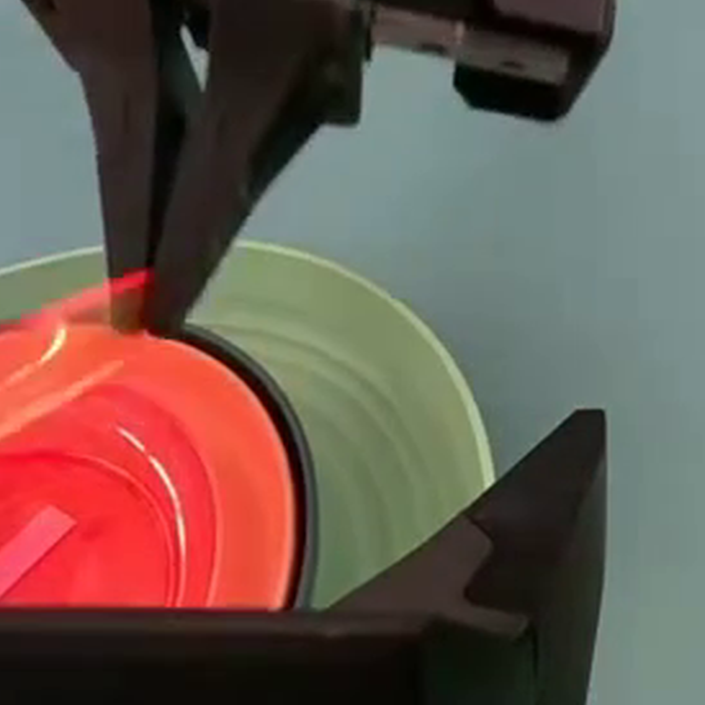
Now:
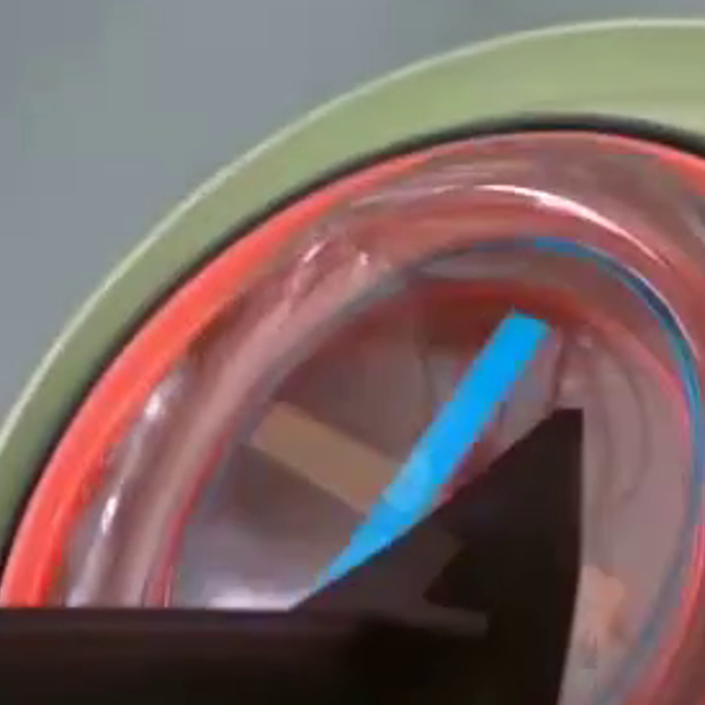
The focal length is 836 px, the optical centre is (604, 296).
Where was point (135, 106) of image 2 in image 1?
out of view
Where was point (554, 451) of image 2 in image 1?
on the gripper
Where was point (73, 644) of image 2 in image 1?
on the gripper
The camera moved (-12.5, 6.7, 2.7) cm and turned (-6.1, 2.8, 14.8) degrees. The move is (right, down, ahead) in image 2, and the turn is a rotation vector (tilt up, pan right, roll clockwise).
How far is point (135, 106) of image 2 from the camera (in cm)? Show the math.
In image 1: out of view, so can't triangulate
Estimated depth ≈ 33.8 cm
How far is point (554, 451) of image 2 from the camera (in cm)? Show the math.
In image 1: it moves with the camera, so can't triangulate
Estimated depth ≈ 9.1 cm
